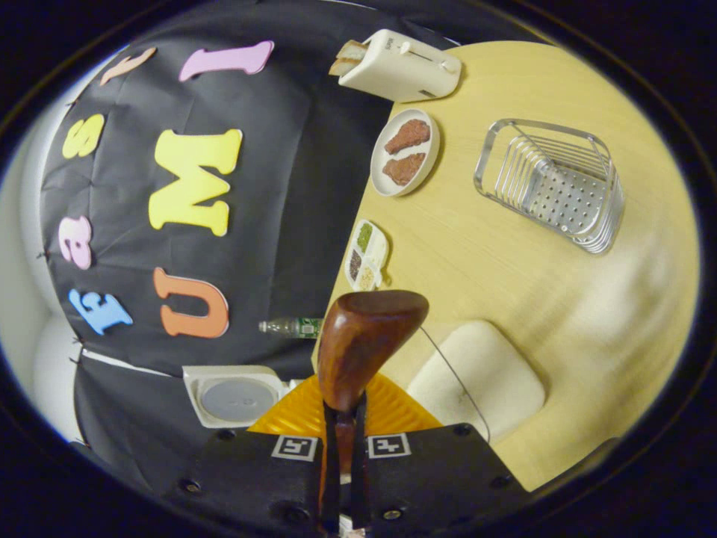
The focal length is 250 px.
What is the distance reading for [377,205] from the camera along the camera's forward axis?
527 millimetres

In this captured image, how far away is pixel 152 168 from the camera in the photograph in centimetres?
49.0

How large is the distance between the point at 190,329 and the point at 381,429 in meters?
0.909

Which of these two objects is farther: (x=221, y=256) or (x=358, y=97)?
(x=221, y=256)

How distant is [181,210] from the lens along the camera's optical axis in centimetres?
58.2

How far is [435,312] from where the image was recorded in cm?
33.2

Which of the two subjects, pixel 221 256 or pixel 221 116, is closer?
pixel 221 116

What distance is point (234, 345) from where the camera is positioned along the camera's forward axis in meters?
0.781

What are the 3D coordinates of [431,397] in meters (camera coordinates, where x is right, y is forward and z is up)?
(0.102, 0.270, -0.194)

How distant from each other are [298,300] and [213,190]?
0.491 metres

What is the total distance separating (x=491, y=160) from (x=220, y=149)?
0.673 meters

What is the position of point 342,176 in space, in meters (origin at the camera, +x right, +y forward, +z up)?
(-0.042, 0.638, 0.298)

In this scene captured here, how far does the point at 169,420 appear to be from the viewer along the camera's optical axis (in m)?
0.610

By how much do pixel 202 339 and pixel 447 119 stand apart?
104.0 centimetres

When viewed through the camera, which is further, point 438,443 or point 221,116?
point 221,116

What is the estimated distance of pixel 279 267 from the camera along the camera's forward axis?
0.729m

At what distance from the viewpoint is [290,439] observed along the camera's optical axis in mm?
60
